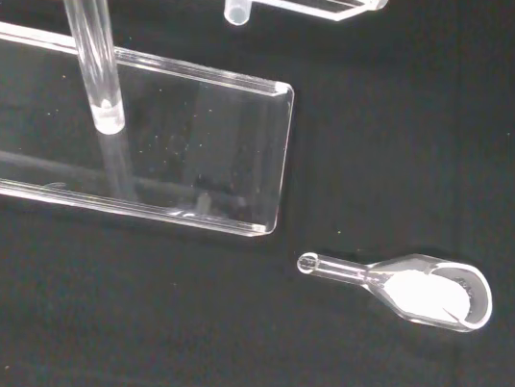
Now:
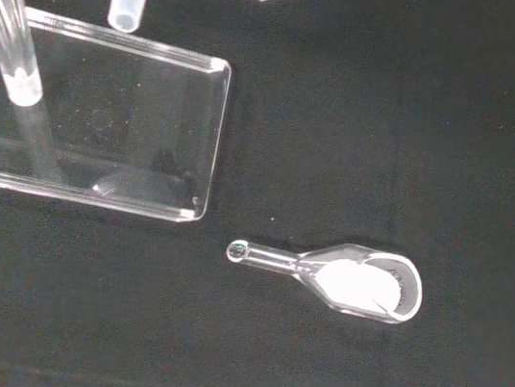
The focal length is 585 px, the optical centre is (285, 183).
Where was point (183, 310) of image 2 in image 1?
[258, 321]
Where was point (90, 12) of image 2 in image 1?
[163, 47]
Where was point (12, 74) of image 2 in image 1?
[99, 105]
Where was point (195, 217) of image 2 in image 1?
[266, 231]
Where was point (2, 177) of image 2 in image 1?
[90, 199]
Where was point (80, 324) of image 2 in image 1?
[164, 335]
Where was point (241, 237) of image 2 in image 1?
[310, 249]
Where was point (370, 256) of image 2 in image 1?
[437, 266]
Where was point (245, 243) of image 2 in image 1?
[315, 255]
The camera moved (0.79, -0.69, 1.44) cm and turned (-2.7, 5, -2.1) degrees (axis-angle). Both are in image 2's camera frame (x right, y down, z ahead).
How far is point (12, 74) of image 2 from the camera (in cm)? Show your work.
Match in image 1: (99, 105)
Lens distortion: small
Corrected for the turn = (99, 105) rotated by (2.7, -5, 2.1) degrees = (43, 66)
Parallax in x = 43 - 12 = 31 px
Pixels from centre = 43 - 285 = -242 px
Depth = (focal length * move right - pixels from centre * move ahead) / parallax = (585 * 0.79 - (-242) * 1.44) / 31 = (462.15 - (-348.48)) / 31 = 810.63 / 31 = 26.1 cm
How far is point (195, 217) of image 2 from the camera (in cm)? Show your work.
Match in image 1: (266, 231)
Lens distortion: small
Corrected for the turn = (266, 231) rotated by (2.7, -5, 2.1) degrees = (213, 202)
Parallax in x = 213 - 195 = 18 px
Pixels from centre = 213 - 285 = -72 px
Depth = (focal length * move right - pixels from centre * move ahead) / parallax = (585 * 0.79 - (-72) * 1.44) / 18 = (462.15 - (-103.68)) / 18 = 565.83 / 18 = 31.4 cm
